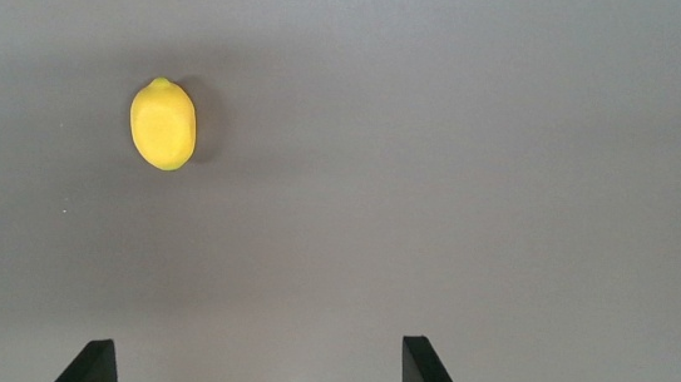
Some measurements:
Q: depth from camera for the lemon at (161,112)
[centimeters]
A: 45.4 cm
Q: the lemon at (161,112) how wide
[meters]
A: 0.059 m
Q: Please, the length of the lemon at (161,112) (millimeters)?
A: 89 mm
